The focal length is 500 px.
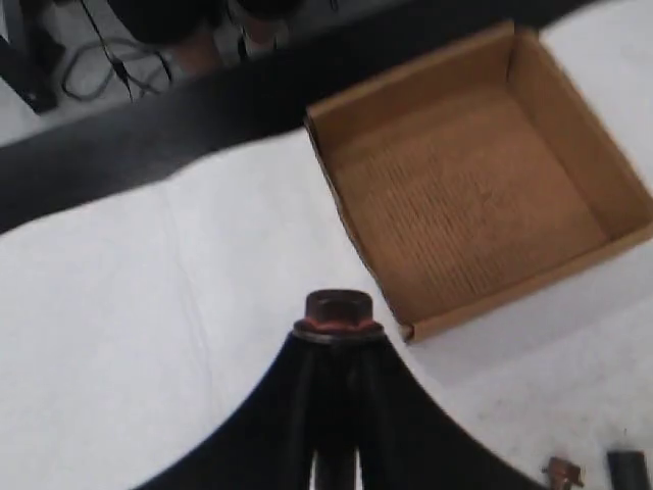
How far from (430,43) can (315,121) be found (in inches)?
7.05

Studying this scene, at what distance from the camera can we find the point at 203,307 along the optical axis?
1.157 ft

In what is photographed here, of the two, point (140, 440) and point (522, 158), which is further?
point (522, 158)

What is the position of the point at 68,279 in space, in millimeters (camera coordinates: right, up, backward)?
(-183, -40, -360)

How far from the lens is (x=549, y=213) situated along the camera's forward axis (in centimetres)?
39.0

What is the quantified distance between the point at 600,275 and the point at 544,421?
11.8 centimetres

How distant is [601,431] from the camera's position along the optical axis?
0.32 meters

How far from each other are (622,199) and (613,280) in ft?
0.20

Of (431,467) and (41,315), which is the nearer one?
(431,467)

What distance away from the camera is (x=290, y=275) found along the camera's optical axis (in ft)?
1.20

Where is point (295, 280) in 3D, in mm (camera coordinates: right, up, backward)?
(-23, -41, -364)

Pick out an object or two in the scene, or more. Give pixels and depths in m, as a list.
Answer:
- open cardboard box [480, 194]: 0.399 m
- rust-coloured bolt [338, 308]: 0.105 m

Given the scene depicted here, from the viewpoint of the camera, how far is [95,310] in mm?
350

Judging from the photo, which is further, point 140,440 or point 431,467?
point 140,440

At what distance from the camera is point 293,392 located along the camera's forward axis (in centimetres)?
8.6

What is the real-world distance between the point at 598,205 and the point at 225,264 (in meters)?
0.28

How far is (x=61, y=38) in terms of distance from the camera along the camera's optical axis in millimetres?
1441

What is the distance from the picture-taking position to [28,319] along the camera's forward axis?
346 mm
